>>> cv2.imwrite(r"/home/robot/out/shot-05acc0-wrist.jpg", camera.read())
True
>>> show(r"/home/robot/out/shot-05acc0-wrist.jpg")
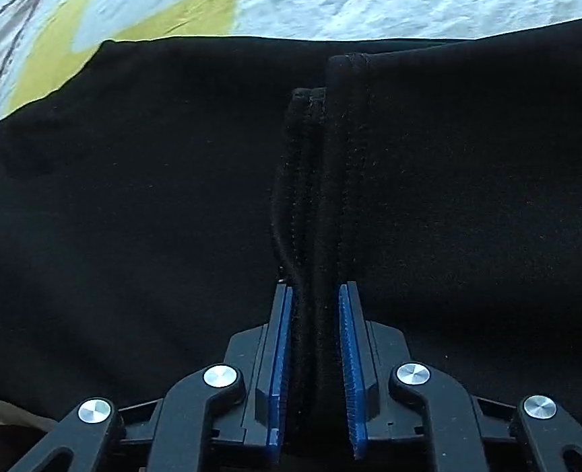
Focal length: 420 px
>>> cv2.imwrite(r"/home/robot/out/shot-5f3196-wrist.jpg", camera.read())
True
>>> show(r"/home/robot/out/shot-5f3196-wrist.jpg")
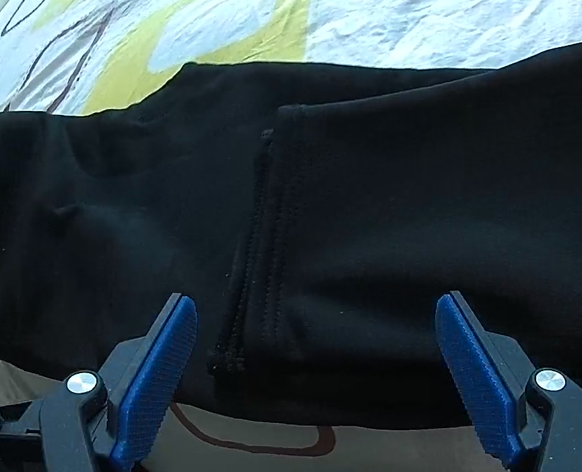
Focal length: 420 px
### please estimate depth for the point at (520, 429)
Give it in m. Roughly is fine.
Approximately 0.06 m

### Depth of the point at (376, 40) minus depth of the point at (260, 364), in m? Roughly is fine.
Approximately 0.07 m

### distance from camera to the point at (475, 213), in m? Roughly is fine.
Approximately 0.17 m

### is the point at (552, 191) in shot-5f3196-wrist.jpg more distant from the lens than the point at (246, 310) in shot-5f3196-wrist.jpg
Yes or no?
No

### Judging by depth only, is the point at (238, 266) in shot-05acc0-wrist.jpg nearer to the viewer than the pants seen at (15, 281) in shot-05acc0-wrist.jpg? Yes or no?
Yes

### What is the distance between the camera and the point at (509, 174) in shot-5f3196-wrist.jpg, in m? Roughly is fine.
Approximately 0.16 m

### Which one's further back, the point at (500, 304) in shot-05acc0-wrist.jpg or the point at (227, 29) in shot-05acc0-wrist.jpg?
The point at (227, 29) in shot-05acc0-wrist.jpg

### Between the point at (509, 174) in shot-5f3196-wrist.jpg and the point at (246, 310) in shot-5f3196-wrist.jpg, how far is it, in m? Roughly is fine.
Approximately 0.14 m

